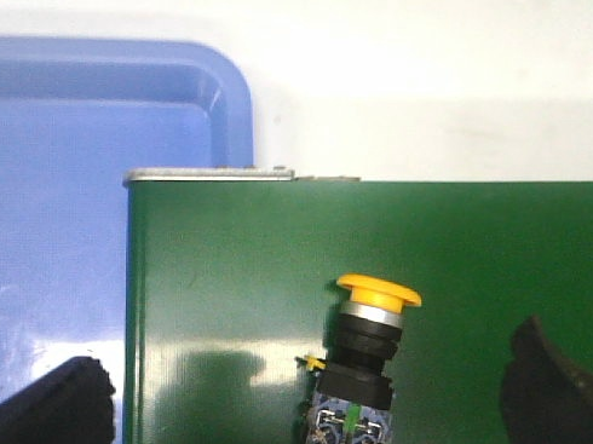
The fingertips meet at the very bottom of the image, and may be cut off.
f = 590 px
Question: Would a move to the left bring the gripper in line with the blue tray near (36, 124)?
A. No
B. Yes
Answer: B.

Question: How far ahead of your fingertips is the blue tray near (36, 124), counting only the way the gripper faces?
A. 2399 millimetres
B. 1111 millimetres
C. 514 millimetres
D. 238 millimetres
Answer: D.

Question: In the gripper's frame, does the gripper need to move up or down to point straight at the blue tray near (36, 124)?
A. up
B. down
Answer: A.

